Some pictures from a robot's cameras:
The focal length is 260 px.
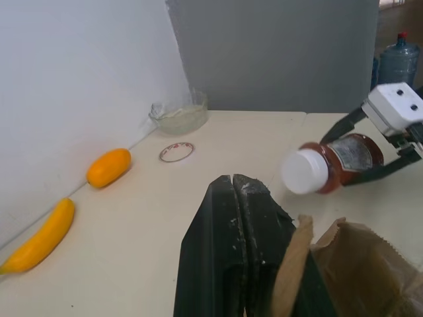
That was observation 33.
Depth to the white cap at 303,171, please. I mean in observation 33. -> ~291 mm
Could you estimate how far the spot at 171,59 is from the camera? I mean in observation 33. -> ~757 mm
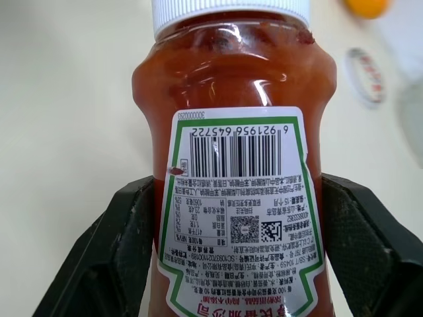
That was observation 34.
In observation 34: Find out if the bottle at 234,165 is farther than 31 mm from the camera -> Yes
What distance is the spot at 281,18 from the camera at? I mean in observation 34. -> ~70 mm
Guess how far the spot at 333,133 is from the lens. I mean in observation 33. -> ~326 mm
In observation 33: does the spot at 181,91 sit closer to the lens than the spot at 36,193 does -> No
